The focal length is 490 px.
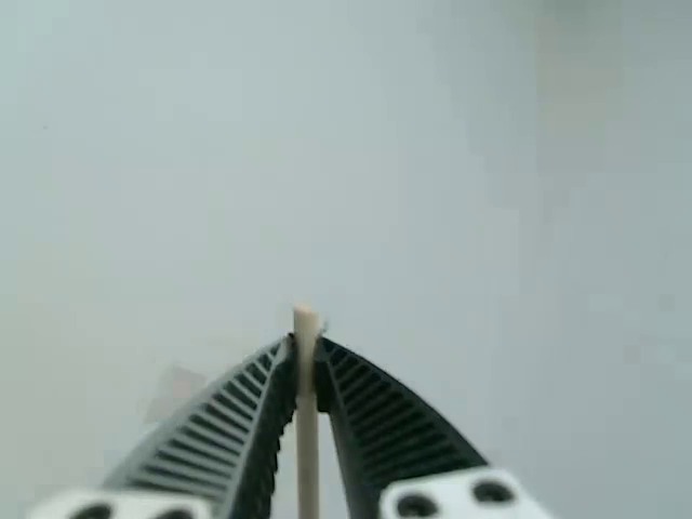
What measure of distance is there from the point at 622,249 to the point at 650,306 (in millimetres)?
63

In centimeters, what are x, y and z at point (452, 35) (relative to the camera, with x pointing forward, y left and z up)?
(50.3, -11.8, 22.4)

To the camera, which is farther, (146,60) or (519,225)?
(519,225)

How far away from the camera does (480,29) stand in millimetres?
522

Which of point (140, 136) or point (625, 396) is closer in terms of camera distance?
point (140, 136)

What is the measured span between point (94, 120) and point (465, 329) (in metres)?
0.375

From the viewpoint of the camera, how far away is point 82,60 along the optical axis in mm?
337

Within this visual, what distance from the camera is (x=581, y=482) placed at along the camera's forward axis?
0.493 meters

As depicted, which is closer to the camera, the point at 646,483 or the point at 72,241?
the point at 72,241

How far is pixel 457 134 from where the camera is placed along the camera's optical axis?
0.500 metres

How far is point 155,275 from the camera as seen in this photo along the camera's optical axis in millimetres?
353

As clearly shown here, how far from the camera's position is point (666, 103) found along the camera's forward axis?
0.510 meters

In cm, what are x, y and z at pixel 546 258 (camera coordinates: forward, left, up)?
(54.7, -23.3, -0.4)

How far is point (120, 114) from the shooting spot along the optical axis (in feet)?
1.139

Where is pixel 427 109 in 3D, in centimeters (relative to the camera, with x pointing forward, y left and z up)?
(48.2, -8.9, 14.2)

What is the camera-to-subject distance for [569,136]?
22.02 inches

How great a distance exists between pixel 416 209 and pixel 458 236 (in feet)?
0.193

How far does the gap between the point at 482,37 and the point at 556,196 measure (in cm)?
19.1

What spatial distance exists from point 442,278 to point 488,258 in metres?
0.066

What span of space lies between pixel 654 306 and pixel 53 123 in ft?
1.767

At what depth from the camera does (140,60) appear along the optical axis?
355 millimetres
